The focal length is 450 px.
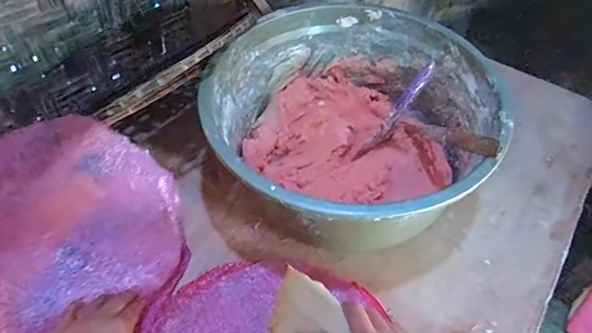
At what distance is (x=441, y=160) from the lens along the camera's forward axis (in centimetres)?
69.1

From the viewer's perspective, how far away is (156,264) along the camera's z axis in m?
0.565

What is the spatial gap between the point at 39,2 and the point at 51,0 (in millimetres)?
20

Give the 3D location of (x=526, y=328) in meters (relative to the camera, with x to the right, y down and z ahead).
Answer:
(0.292, 0.204, 0.554)

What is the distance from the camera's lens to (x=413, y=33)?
72.4 cm

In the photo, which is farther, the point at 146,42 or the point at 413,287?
the point at 146,42

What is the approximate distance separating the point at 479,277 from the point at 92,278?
49.5 cm

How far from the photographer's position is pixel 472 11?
1.794 meters

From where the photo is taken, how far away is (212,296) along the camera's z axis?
1.892 feet

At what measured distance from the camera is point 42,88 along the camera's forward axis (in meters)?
0.796

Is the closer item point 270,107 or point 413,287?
point 413,287

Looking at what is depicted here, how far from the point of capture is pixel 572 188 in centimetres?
70.0

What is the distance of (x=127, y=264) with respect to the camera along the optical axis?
1.822 ft

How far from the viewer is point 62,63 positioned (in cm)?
80.1

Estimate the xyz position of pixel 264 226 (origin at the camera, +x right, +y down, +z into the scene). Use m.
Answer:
(-0.043, 0.087, 0.664)

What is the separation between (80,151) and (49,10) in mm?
331

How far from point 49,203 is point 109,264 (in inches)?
3.93

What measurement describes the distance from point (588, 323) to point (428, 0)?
141.8 cm

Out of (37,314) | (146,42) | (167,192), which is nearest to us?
(37,314)

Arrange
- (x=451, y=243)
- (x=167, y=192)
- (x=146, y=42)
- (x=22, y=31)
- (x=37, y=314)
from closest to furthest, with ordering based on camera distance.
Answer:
1. (x=37, y=314)
2. (x=167, y=192)
3. (x=451, y=243)
4. (x=22, y=31)
5. (x=146, y=42)

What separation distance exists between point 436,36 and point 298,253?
402 mm

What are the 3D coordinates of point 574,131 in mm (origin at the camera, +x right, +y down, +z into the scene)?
(497, -64, 763)

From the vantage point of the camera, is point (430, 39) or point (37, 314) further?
point (430, 39)
